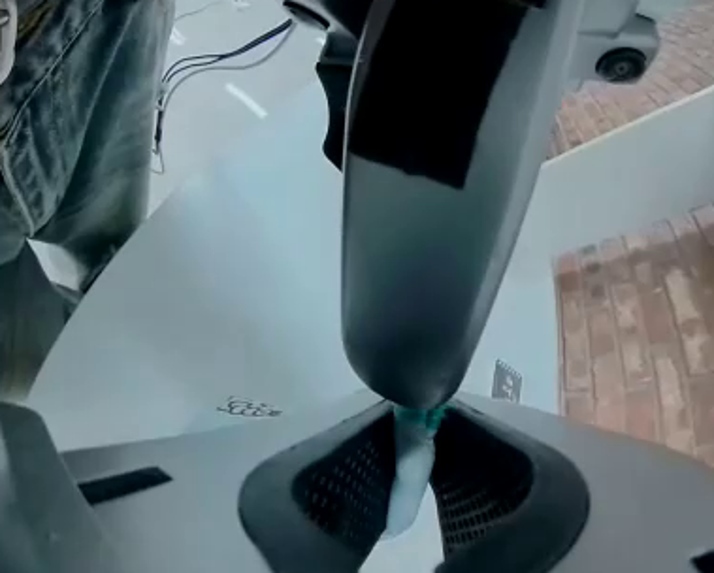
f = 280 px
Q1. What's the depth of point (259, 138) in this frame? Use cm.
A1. 29.7cm

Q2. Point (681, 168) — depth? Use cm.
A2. 26.1cm

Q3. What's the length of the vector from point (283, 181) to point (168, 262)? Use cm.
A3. 14.6cm

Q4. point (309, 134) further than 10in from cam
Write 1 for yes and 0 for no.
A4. 1

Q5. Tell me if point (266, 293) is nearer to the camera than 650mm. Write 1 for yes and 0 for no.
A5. 1

